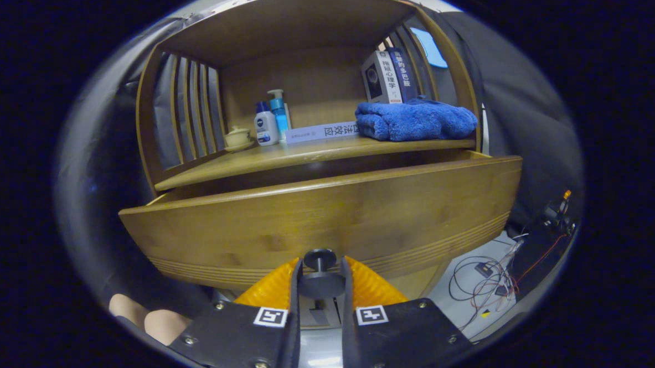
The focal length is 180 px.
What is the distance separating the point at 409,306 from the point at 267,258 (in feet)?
0.421

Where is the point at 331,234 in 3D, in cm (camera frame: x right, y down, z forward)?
(0.3, 4.6, 14.0)

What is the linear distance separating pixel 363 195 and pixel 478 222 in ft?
0.533

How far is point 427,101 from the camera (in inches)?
11.15

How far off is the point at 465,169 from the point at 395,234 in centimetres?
9.8

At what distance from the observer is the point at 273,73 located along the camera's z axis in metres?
0.460

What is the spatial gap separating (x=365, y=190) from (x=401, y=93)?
35.8 cm

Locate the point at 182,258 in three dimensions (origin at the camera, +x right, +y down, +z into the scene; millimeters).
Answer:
(-174, 99, 146)

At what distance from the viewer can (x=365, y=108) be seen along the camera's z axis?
0.286m

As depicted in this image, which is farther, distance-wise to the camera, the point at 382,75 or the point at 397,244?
the point at 382,75

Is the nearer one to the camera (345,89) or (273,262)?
(273,262)

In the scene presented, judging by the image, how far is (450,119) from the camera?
0.191 meters

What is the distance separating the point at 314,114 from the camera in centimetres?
52.4

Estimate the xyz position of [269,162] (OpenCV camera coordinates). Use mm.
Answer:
(-71, -31, 213)

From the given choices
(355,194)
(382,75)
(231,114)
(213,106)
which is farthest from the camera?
(231,114)

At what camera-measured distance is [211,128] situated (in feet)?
1.354

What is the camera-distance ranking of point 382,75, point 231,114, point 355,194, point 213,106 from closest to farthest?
point 355,194
point 382,75
point 213,106
point 231,114

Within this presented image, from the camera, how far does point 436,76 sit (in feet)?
0.826

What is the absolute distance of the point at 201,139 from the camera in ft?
1.207

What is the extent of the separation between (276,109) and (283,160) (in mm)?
308

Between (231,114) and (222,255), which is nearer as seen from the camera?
(222,255)

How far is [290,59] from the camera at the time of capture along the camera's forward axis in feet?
1.459

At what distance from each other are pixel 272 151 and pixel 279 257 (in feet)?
0.695
